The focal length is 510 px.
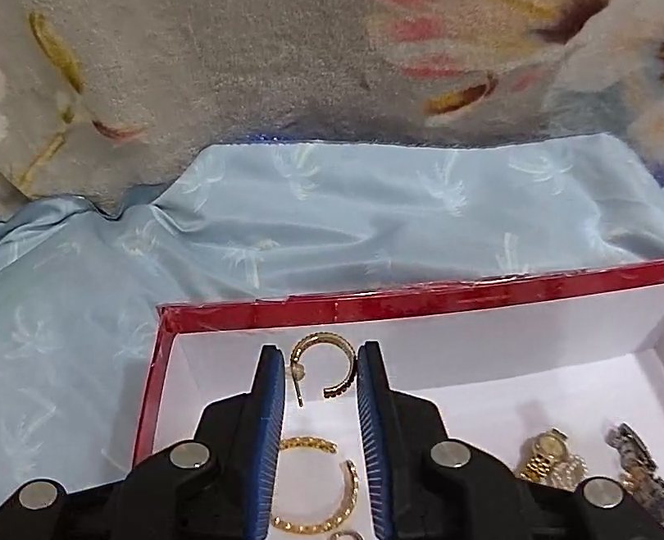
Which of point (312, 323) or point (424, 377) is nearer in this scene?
point (312, 323)

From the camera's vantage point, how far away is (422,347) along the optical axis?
27.2 centimetres

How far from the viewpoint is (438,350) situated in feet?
0.905

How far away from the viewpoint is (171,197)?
1.223 feet

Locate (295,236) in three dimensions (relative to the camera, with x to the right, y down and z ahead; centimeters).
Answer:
(-2.5, -2.3, 35.2)

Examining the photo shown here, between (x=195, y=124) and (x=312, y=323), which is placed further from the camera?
(x=195, y=124)

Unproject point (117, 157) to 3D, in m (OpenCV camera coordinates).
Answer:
(-0.173, -0.088, 0.373)

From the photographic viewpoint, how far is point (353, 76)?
0.331 metres

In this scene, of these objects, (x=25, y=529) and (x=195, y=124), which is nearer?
(x=25, y=529)

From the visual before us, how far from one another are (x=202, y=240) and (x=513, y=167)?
0.238m

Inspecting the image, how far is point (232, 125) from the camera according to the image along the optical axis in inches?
14.21

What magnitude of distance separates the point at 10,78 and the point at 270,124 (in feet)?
0.678

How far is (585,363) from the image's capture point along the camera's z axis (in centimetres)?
31.0

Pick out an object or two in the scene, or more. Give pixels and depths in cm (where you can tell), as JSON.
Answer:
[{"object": "gold bangle", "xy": [319, 528]}, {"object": "gold watch", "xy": [548, 452], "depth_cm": 26.0}, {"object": "open red box", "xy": [398, 299], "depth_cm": 24.7}, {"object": "gold hoop earring", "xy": [321, 336]}, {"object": "light blue sheet", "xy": [56, 351], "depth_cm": 30.1}, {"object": "dark bracelet", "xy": [640, 469]}]

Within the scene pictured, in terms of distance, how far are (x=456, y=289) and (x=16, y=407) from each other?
277 millimetres

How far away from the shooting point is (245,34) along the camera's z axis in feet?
0.987

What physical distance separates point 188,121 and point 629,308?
33.1cm

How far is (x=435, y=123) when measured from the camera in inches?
14.24
